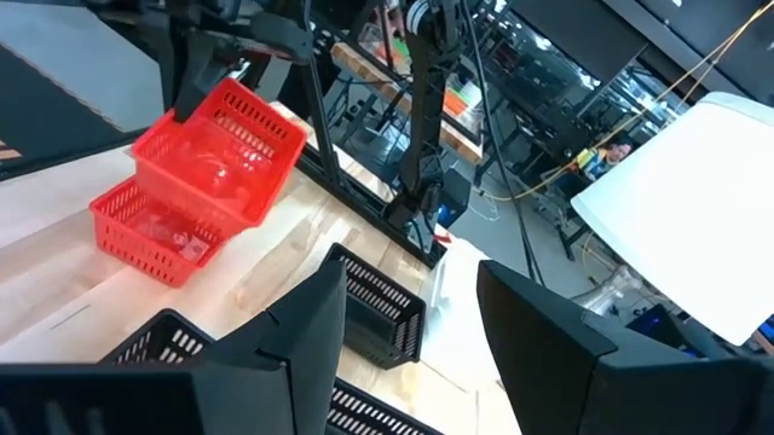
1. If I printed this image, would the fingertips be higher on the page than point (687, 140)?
No.
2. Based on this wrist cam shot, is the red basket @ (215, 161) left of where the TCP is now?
Yes.
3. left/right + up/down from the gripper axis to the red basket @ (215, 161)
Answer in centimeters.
Left: 17.4 cm / down: 2.8 cm.
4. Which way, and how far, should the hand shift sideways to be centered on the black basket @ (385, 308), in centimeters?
Left: 1.0 cm.
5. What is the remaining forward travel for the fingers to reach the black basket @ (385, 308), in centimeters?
36.9 cm.
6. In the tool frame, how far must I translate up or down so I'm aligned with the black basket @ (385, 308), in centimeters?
Down: 25.2 cm.
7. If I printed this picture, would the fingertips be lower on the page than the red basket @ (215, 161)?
Yes.
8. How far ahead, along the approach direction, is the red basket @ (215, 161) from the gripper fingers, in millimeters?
281 mm.
